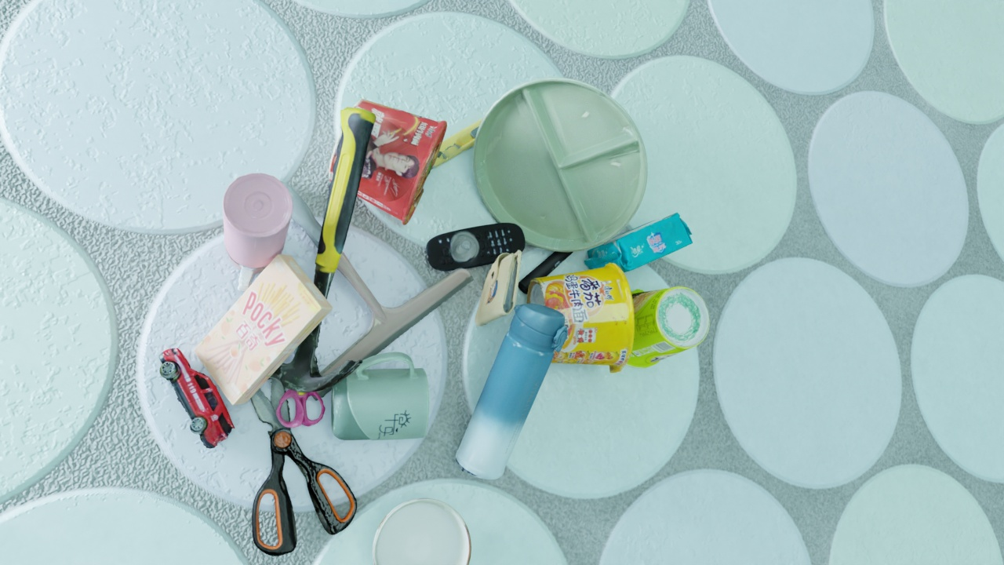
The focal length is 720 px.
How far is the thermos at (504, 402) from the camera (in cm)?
85.7
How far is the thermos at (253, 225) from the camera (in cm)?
77.8
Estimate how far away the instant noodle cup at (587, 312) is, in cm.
92.7
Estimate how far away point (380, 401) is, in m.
0.798
